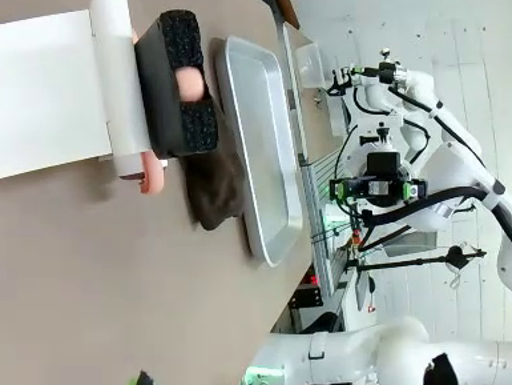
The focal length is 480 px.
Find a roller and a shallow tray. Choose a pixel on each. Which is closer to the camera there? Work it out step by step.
Roller: pixel (115, 84), depth ≈ 29.5 cm
Shallow tray: pixel (265, 123), depth ≈ 88.8 cm
Comparison: 29.5 < 88.8
Closer to the camera: roller
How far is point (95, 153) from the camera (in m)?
0.305
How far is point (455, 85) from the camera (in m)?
3.390
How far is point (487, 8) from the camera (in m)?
3.107
